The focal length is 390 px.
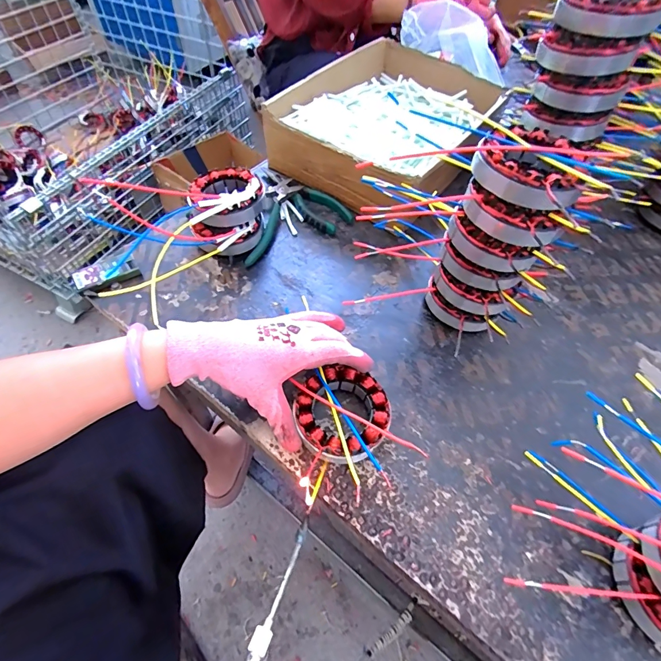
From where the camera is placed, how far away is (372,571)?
0.65 meters

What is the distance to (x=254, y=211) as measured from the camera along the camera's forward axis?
1.455ft

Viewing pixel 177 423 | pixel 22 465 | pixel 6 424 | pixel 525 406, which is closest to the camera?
pixel 6 424

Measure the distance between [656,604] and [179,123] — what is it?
1302 mm

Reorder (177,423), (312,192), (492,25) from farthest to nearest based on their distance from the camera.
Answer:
(492,25) > (312,192) > (177,423)

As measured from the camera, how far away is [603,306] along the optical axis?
1.575 ft

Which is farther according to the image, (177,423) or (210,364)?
(177,423)

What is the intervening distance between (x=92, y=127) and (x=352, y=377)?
155.0cm

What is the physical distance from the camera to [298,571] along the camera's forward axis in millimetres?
758

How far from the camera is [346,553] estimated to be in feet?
2.18

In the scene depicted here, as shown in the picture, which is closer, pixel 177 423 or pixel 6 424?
pixel 6 424

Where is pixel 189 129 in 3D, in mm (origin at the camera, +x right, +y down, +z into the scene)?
(-406, -579, 1117)

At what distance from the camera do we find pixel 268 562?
2.572 ft

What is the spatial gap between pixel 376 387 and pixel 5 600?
321 millimetres

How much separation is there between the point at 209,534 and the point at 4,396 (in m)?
0.66

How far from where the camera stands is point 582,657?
28.1cm

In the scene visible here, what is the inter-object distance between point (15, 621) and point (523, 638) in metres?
0.37

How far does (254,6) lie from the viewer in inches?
40.28

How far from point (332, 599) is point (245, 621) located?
16.6cm

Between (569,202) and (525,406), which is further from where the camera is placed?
(525,406)

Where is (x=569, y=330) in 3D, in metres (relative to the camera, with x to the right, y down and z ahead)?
(0.279, 0.000, 0.453)

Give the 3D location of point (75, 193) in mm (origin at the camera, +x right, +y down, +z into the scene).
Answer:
(-598, -320, 911)

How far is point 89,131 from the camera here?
4.563ft
